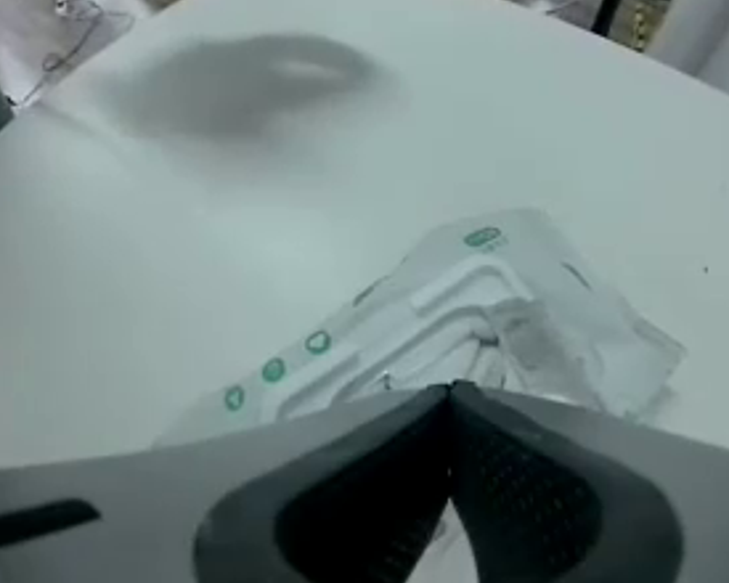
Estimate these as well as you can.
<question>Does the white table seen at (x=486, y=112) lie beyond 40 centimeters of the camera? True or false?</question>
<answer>false</answer>
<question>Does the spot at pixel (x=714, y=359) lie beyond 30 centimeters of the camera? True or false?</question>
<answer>false</answer>
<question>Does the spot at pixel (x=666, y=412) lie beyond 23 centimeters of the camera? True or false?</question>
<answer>false</answer>
